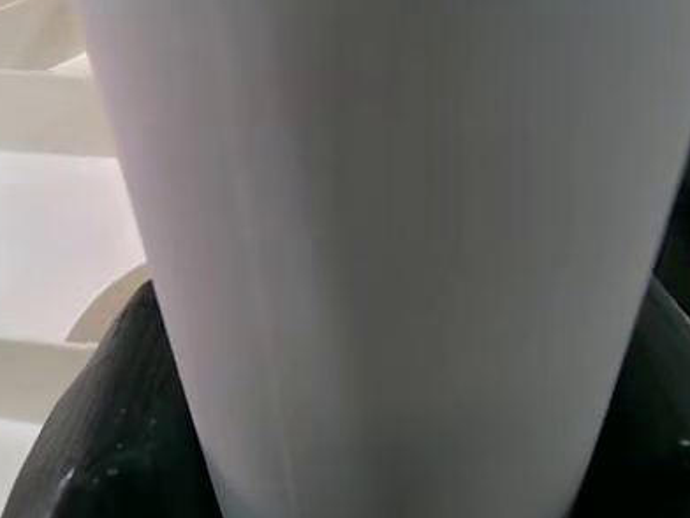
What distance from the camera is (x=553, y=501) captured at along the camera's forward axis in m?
0.063

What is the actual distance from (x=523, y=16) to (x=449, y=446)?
3.2 centimetres

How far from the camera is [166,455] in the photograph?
0.194ft

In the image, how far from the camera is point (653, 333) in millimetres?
65

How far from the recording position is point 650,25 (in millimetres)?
50

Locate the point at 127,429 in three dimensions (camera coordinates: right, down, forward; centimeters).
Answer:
(-1.8, 1.4, 5.9)

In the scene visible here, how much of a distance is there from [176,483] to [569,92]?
0.145 feet

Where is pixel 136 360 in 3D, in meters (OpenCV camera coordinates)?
(-0.019, 0.009, 0.065)

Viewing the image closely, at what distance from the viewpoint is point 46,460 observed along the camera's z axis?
0.195 ft

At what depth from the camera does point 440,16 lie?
1.88 inches

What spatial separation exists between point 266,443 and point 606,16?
42 millimetres

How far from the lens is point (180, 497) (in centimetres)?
6.1

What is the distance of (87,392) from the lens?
6.3 cm

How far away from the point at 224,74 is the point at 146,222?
0.014 m

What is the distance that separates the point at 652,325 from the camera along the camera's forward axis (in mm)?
65

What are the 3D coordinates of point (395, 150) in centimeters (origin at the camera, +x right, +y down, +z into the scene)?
(0.4, -0.8, 5.3)
